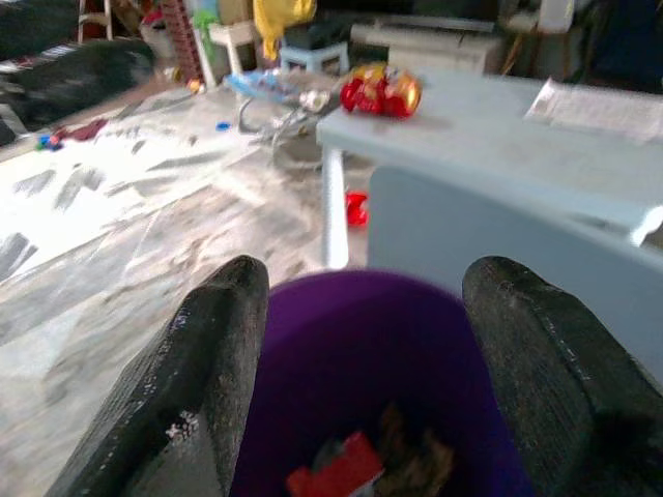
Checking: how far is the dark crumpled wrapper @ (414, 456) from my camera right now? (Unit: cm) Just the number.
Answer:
46.6
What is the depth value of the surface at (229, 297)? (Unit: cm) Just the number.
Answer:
7.7
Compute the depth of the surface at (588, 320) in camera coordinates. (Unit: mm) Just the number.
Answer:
69
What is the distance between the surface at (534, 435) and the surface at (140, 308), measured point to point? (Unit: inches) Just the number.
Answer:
51.3
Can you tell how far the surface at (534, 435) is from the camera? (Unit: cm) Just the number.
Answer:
6.8
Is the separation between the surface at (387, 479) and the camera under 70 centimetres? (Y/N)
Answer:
Y
